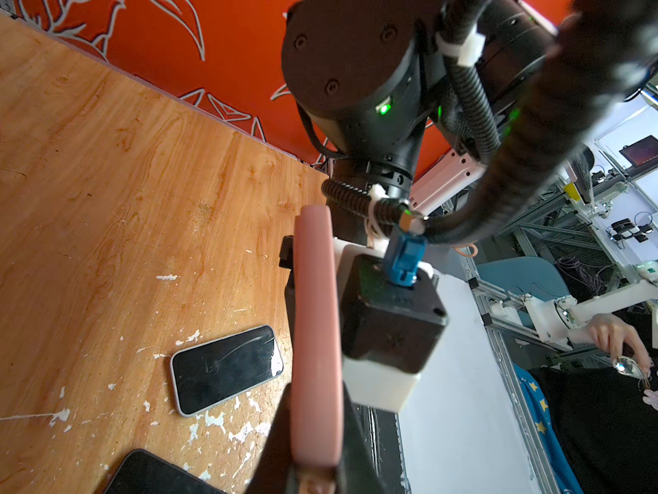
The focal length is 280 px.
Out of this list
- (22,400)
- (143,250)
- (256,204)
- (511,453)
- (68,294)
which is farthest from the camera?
(511,453)

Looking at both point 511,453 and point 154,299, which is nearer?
point 154,299

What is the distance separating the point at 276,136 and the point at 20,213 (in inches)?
21.13

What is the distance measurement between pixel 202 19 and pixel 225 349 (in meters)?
0.59

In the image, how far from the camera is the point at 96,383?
0.30m

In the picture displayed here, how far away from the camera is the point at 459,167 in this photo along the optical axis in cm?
40.4

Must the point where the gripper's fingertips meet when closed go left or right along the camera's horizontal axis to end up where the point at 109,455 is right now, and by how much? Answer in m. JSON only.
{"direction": "left", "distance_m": 0.223}

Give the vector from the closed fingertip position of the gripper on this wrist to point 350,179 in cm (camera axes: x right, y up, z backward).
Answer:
(2.1, 8.9, -8.4)

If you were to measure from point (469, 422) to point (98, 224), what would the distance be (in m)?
0.75

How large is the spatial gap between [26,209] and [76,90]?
0.24m

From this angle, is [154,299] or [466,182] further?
[466,182]

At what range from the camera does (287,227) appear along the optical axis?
0.57 m

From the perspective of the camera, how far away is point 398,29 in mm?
101

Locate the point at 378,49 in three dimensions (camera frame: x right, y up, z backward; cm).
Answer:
(1.8, 6.9, -10.3)

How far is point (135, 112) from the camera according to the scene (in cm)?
48.9

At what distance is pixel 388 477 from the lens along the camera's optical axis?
1.461ft

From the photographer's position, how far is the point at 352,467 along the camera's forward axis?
6.4 centimetres

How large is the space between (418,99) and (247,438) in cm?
40.2

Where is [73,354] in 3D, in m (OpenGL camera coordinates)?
(-0.290, -0.114, -0.297)

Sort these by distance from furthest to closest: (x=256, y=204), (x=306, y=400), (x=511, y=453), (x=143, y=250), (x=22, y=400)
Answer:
(x=511, y=453) > (x=256, y=204) > (x=143, y=250) > (x=22, y=400) > (x=306, y=400)

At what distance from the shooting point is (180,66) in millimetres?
581

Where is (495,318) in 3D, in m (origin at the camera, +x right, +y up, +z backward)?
(0.482, -0.194, -0.853)

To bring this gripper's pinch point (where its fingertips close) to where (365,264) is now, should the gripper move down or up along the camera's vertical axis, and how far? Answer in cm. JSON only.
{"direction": "up", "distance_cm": 4.2}

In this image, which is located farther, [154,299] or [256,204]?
[256,204]

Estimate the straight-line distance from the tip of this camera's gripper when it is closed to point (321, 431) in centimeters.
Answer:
3.7

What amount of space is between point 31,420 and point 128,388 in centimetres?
8.1

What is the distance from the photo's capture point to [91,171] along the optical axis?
0.40 meters
